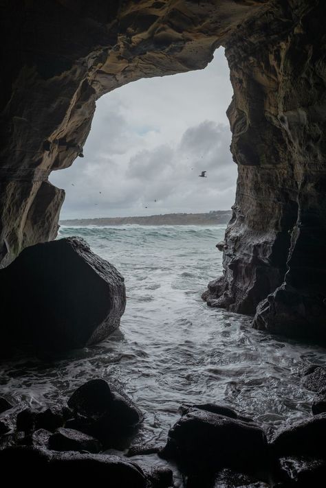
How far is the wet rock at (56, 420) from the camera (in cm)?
330.1
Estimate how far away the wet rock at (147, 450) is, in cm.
310.7
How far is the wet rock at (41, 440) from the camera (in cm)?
294.5
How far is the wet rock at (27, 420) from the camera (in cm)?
324.2
